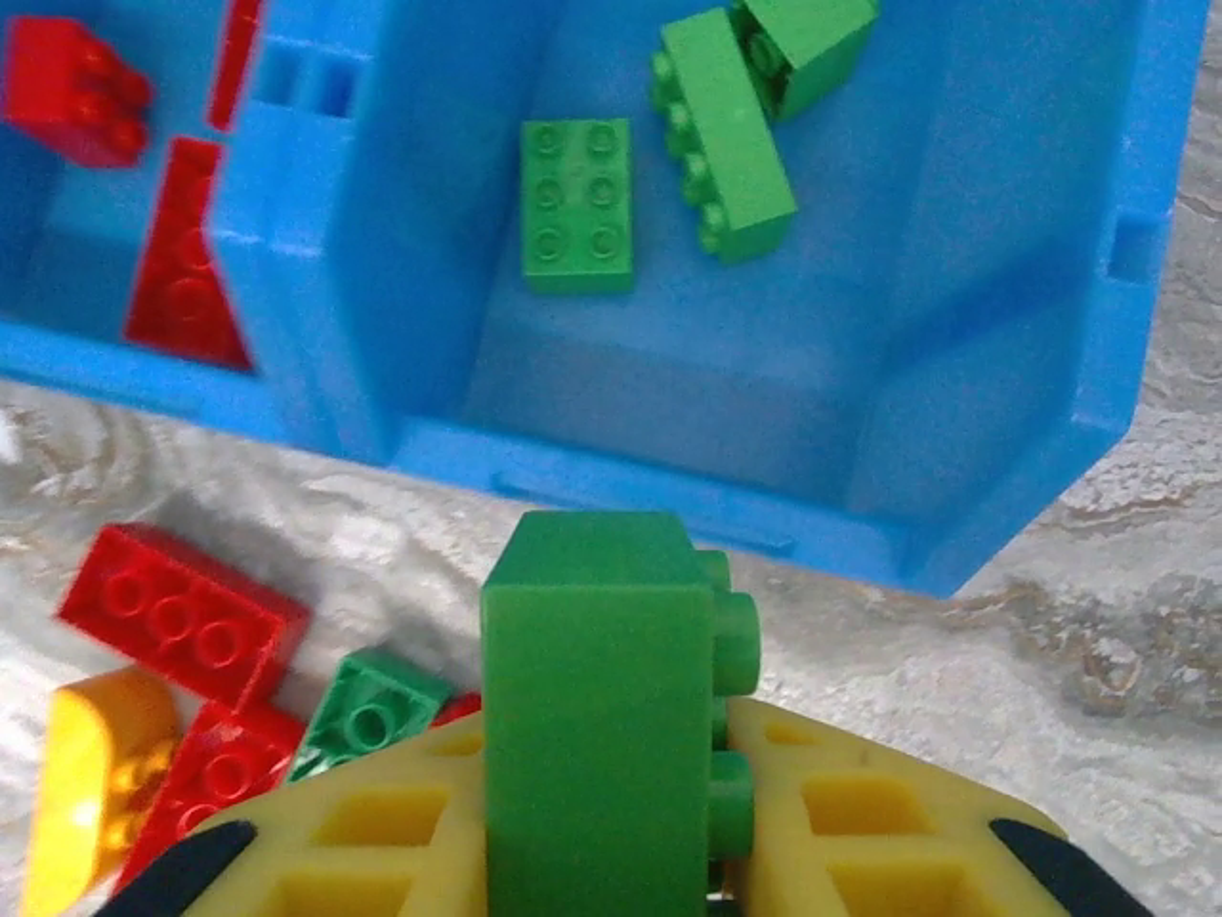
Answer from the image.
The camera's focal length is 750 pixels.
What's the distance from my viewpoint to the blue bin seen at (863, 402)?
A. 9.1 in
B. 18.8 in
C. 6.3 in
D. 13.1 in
A
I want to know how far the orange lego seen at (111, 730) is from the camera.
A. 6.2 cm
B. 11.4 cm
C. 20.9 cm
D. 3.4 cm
C
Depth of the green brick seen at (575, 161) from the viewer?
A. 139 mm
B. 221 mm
B
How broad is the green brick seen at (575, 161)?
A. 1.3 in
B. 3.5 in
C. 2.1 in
A
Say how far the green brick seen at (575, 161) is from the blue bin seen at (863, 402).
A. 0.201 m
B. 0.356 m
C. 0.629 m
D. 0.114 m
D
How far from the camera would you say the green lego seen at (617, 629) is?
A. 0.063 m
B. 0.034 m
A
